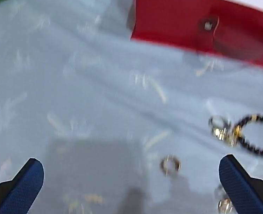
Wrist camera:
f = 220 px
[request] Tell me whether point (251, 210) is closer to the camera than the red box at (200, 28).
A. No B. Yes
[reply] B
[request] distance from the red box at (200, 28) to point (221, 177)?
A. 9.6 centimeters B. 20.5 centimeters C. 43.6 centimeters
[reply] B
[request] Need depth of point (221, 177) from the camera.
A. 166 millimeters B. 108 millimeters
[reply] B
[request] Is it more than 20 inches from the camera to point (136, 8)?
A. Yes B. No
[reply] B
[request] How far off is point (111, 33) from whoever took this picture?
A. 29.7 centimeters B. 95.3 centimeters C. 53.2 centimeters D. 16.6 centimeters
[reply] A
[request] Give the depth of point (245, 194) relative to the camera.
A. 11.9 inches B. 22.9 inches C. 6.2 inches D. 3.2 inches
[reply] D
